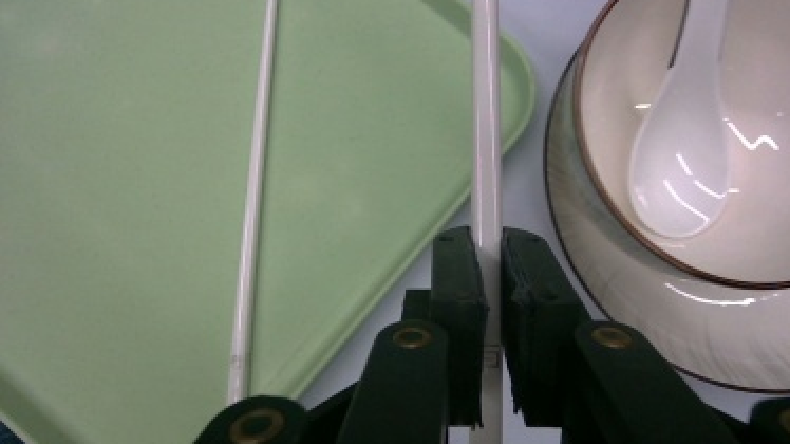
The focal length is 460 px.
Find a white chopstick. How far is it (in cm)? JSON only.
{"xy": [241, 343], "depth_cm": 20.3}
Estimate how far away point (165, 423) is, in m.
0.199
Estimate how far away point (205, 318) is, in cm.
20.5
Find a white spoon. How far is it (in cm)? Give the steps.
Pixel: (679, 170)
Endpoints: (680, 30), (680, 235)
Size in the image = 235 - 30 = 205 px
Actual size ≈ 8.0 cm
Depth = focal length × actual size / size in the image = 460 × 8.0 / 205 = 18.0 cm
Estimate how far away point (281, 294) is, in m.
0.207
